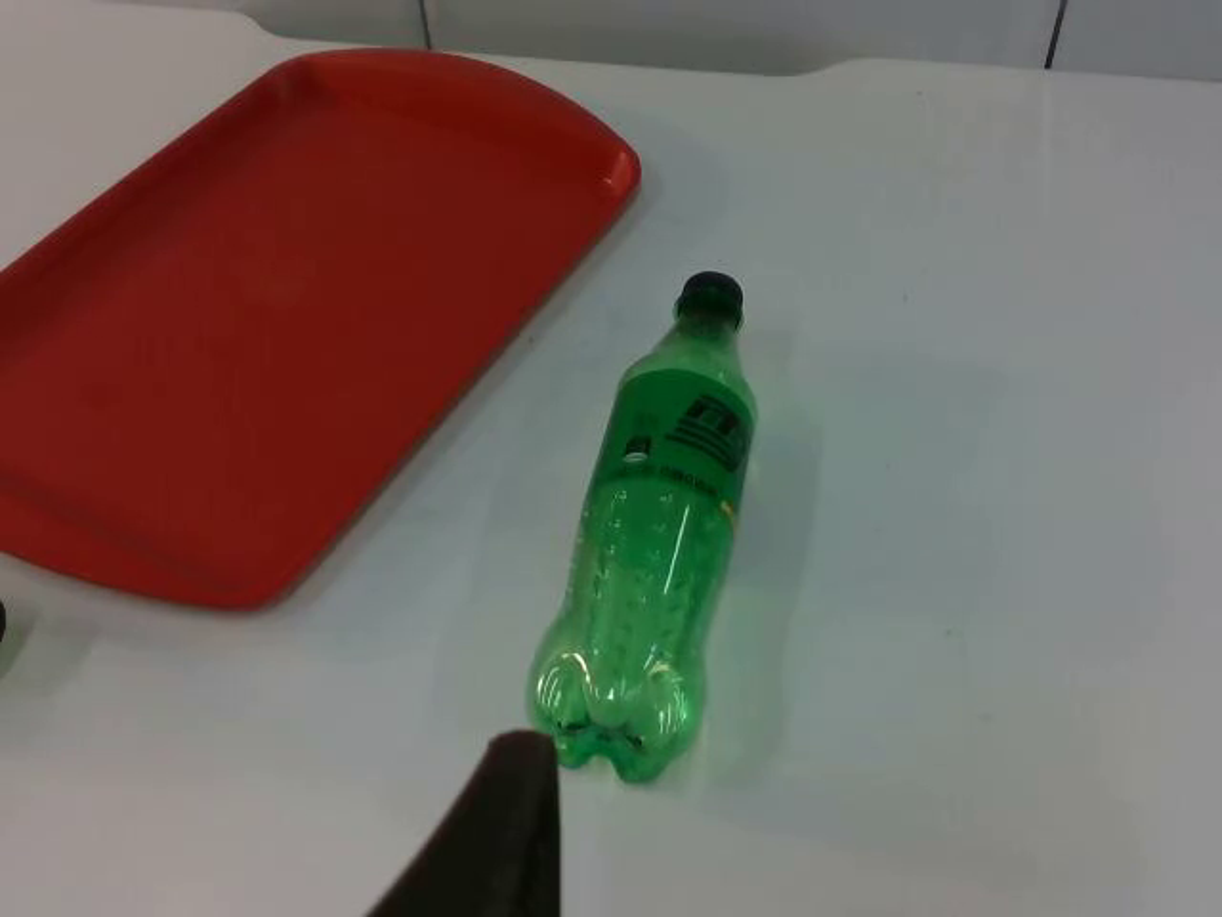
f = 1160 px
Sorting the black cap at <711, 295> and the bottle at <617, 673> by pixel row counted from the top, smallest first, which ends up first in the list: the bottle at <617, 673> or the black cap at <711, 295>? The black cap.
Suppose the image were accidentally flipped left-to-right. On which side of centre would the tray at <243, 333> then be, left or right? Right.
A graduated filter darkens the photo progressively toward its bottom edge. Which of the black cap at <711, 295> or the bottle at <617, 673> gets darkened more? The bottle.
